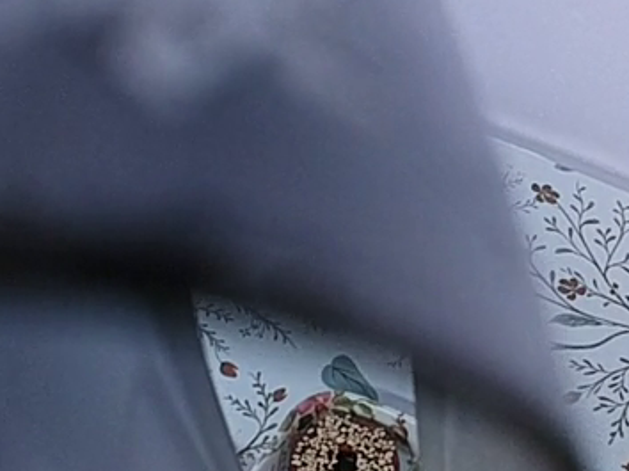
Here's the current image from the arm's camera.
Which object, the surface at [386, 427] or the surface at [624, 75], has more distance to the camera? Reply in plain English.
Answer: In this photo, of the surface at [386, 427] and the surface at [624, 75], the more distant one is the surface at [624, 75].
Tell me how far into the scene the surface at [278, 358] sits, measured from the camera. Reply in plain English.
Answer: The surface at [278, 358] is at a depth of 28.3 centimetres.
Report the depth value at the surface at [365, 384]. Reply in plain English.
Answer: The camera's distance to the surface at [365, 384] comes out to 27.2 centimetres.
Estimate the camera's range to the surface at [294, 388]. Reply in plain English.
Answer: Relative to the camera, the surface at [294, 388] sits at a depth of 27.1 centimetres.
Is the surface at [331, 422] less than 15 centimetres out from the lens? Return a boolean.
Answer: False
